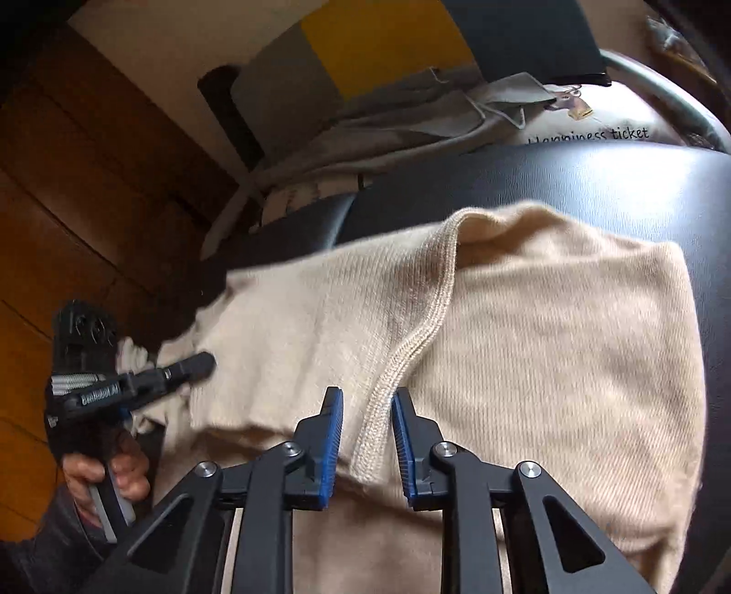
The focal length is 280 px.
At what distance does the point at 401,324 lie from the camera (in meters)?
0.178

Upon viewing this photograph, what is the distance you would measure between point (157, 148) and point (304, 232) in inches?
46.27

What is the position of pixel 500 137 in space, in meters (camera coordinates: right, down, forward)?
(0.239, -0.314, 0.386)

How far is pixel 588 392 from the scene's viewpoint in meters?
0.107

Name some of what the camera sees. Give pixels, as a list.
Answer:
- white printed bag (594, 124)

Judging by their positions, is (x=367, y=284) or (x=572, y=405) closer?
(x=572, y=405)

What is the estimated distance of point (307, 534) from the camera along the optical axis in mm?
142

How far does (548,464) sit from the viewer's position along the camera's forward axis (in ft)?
0.328

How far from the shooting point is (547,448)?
4.14 inches

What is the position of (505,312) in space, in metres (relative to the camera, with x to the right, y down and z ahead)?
(0.081, -0.001, 0.149)

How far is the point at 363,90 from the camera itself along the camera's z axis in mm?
585

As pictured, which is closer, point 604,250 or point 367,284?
point 604,250

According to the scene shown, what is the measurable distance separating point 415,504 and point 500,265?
148 millimetres

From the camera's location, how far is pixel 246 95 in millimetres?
662

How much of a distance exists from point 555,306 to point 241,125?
3.619 feet

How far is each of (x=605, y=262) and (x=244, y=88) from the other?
1.041 metres

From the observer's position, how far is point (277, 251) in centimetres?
38.8

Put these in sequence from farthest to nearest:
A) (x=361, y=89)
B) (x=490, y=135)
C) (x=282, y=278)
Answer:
(x=361, y=89), (x=490, y=135), (x=282, y=278)
